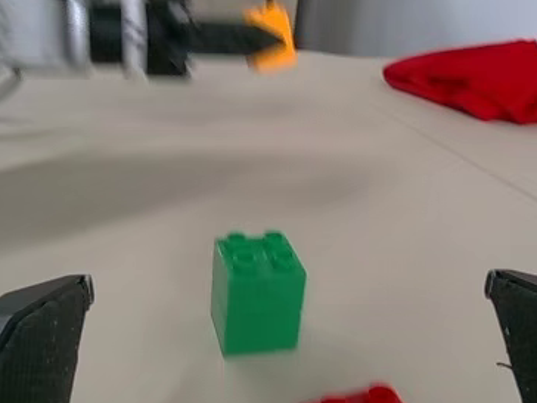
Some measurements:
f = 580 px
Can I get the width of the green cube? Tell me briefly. Something like 39 mm.
